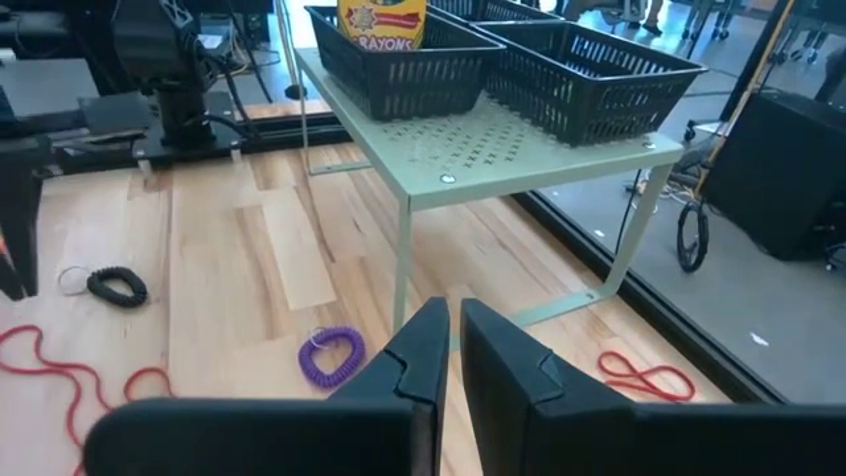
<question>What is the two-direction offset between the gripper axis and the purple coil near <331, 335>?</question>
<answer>80 millimetres left, 134 millimetres down</answer>
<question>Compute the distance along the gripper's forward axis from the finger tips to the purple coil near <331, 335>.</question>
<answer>roughly 195 millimetres</answer>
